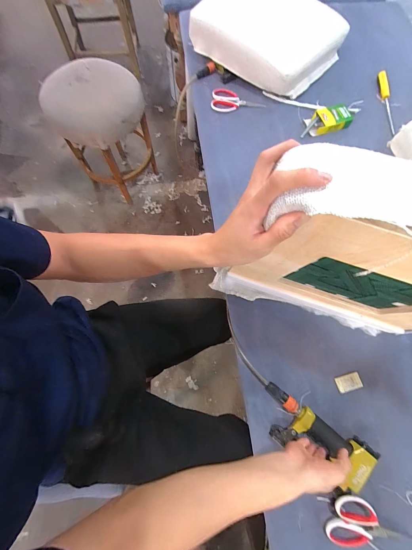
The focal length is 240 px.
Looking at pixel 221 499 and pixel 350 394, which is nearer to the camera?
pixel 221 499

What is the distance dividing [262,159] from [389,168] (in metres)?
0.13

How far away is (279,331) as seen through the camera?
0.61 metres

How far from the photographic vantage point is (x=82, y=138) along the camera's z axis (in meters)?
1.10

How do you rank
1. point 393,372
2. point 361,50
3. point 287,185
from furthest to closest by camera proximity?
point 361,50 → point 393,372 → point 287,185

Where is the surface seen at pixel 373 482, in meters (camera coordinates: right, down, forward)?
(0.375, 0.463, 0.527)

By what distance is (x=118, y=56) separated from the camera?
1.92 meters

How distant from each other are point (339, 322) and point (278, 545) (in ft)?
1.64

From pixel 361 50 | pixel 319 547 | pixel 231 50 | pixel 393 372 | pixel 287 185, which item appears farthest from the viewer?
pixel 361 50

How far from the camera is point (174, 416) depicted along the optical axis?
1.900ft

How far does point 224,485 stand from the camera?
0.37 meters

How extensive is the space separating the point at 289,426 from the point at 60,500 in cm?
56.1

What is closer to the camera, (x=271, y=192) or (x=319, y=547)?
(x=271, y=192)

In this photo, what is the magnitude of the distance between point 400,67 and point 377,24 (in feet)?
0.73

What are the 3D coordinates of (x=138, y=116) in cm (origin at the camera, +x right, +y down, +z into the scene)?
(-33.4, -77.8, 116.0)

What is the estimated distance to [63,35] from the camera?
1.62 metres

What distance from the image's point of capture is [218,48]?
83.9cm

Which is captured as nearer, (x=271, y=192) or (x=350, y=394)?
(x=271, y=192)

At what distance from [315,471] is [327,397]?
22.3 cm

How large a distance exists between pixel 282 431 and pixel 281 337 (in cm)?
20.8

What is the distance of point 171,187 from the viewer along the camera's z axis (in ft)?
5.40

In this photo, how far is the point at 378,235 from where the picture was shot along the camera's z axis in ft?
0.81

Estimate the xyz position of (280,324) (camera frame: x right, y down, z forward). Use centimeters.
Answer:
(19.3, 12.7, 61.2)
